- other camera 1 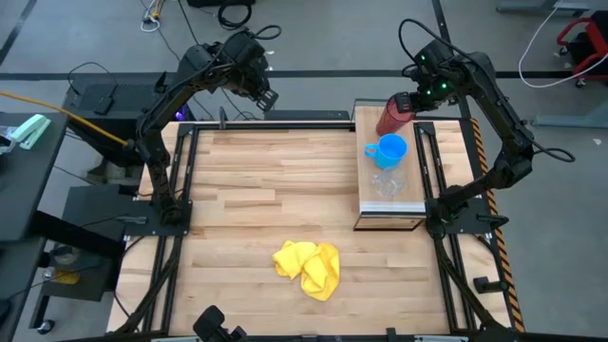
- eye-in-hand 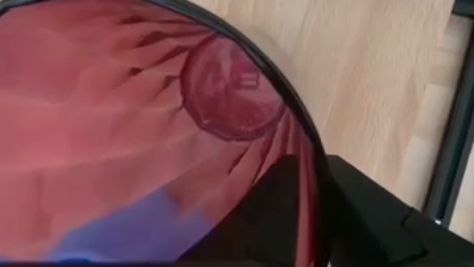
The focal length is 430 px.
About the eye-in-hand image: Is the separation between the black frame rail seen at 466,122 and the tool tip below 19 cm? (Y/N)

N

